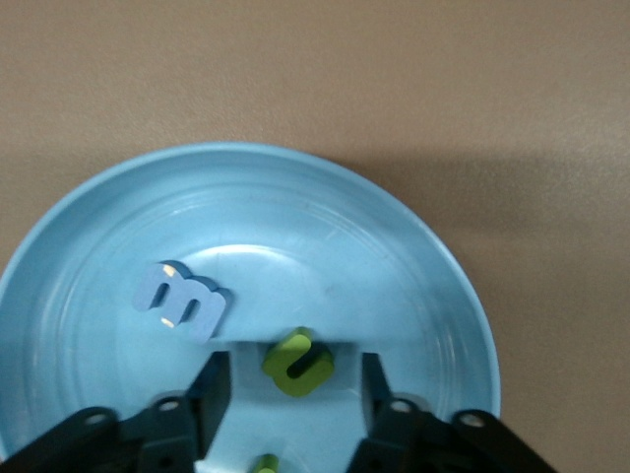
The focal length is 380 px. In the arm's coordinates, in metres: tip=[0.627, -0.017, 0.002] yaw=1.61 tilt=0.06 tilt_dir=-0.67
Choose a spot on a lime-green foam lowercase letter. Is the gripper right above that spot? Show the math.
Lime-green foam lowercase letter: at (298, 363)
Where the gripper would land: (294, 385)
Offset right in the image ≈ 0.002 m
Offset up in the image ≈ 0.011 m
Image right, in the arm's axes = (cos(yaw), sin(yaw)) = (cos(1.61), sin(1.61)) = (-0.039, 0.999)
Image up, in the arm's axes = (-sin(yaw), cos(yaw)) = (-0.999, -0.039)
Move = offset right · image right + offset up · image up = 0.002 · (-0.039, 0.999) + 0.011 · (-0.999, -0.039) = (-0.011, 0.002) m
New position = tip + move = (0.627, -0.017) + (-0.011, 0.002) = (0.616, -0.015) m
Length of the move = √((-0.011)² + 0.002²) = 0.011 m
Lined up (within 0.02 m)? 0.011 < 0.02, so yes
